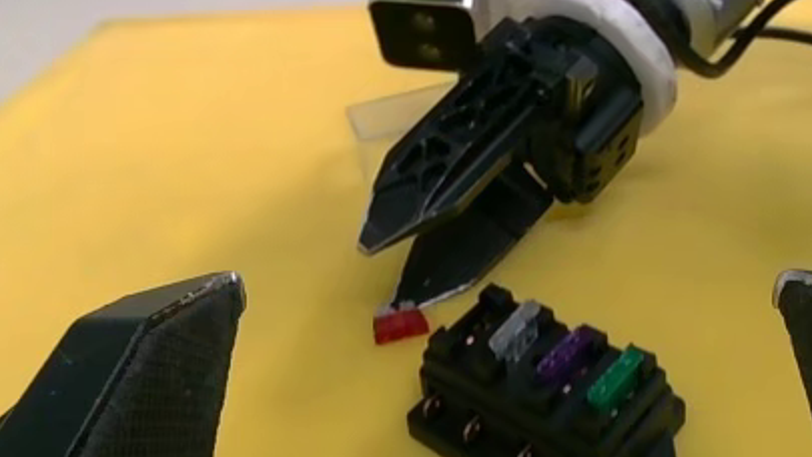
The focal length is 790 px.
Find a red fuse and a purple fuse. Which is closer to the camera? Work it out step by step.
Red fuse: pixel (393, 323), depth ≈ 23.3 cm
Purple fuse: pixel (564, 359), depth ≈ 18.5 cm
Comparison: 18.5 < 23.3
Answer: purple fuse
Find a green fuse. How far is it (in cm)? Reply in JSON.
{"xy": [608, 393], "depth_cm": 17.5}
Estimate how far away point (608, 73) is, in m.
0.23
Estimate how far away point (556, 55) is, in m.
0.23
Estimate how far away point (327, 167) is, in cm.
32.9
